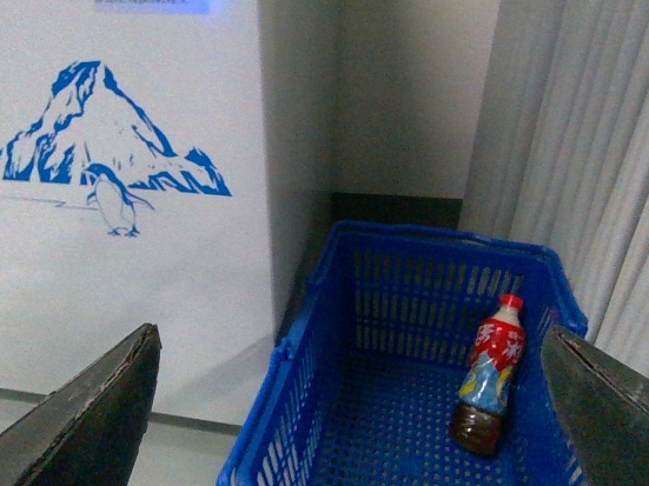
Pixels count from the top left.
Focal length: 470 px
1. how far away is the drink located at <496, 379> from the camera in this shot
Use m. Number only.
0.624
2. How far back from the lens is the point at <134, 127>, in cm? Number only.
41.5
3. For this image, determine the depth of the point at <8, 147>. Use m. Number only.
0.435
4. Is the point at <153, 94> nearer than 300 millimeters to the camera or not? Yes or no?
No
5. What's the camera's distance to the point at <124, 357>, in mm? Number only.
84
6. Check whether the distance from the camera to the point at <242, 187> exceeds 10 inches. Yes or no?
Yes
